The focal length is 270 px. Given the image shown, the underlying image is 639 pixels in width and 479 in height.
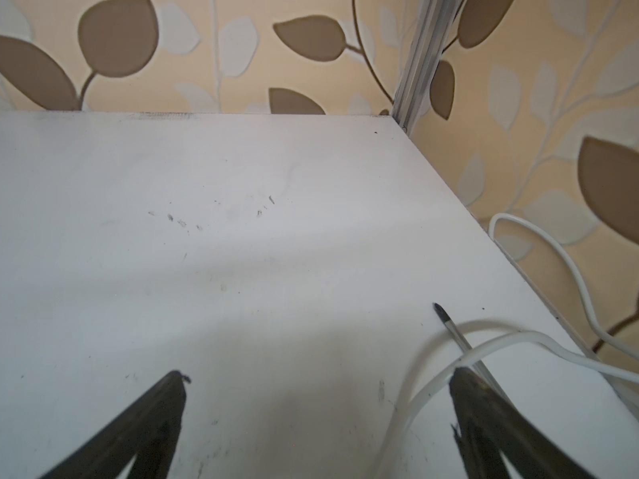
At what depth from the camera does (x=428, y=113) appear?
456 mm

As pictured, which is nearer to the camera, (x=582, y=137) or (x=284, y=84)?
(x=582, y=137)

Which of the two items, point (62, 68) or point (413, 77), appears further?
point (413, 77)

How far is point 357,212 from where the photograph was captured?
292 millimetres

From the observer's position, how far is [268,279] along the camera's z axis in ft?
0.727

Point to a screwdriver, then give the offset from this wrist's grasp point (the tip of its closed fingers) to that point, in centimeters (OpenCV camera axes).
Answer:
(451, 326), offset (10.5, 1.4, 11.8)

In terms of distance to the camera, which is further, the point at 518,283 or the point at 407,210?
the point at 407,210

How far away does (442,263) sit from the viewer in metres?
0.259

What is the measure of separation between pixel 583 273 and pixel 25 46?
65.3 cm

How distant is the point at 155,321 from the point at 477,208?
0.378m

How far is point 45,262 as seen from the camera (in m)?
0.204

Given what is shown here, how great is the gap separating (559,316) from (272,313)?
0.858ft

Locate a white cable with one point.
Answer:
[505, 339]

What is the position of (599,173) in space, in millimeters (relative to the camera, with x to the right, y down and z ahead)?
(238, -53, 234)

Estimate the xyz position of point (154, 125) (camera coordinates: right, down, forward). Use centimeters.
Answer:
(-22.7, -14.6, 35.9)

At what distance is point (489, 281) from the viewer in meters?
0.251

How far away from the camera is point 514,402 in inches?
7.26

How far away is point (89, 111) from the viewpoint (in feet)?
1.237

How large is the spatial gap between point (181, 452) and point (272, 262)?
0.131 meters
